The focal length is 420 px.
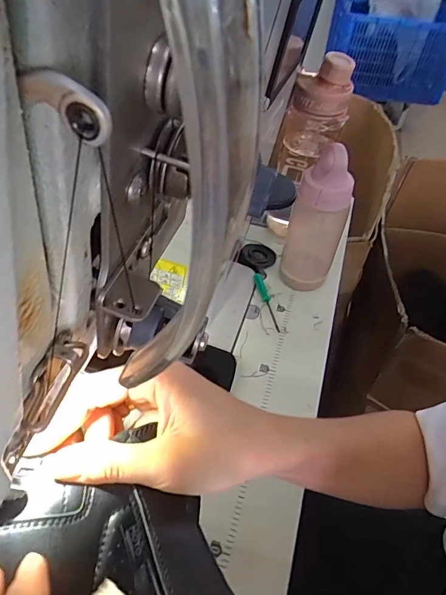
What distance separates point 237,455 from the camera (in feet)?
0.775

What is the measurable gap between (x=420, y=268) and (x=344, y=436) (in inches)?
46.38

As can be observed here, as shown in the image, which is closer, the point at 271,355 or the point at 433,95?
the point at 271,355

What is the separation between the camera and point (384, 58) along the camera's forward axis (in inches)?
85.94

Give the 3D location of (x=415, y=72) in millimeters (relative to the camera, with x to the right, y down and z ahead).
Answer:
(1026, -1195, 2253)

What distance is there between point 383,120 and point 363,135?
6.2 centimetres

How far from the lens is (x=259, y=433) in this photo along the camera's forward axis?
245 millimetres

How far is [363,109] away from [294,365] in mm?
894

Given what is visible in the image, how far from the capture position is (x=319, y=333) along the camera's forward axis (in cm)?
54.8

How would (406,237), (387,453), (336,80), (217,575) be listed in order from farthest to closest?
(406,237) → (336,80) → (387,453) → (217,575)

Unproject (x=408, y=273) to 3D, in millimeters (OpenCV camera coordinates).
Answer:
(586, -76, 1341)

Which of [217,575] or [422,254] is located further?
[422,254]

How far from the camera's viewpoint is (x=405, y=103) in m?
2.356

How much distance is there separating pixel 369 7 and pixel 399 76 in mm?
459

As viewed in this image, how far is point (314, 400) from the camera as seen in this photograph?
482mm

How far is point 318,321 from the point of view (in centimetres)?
56.0

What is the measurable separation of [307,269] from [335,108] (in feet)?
0.668

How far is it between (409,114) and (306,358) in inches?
93.96

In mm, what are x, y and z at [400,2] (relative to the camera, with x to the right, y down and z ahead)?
(938, -1559, 2242)

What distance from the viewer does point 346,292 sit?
84.2 cm

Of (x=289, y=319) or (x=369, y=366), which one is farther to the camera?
(x=369, y=366)

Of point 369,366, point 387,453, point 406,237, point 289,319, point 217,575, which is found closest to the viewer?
point 217,575

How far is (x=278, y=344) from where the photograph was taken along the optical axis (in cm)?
53.4
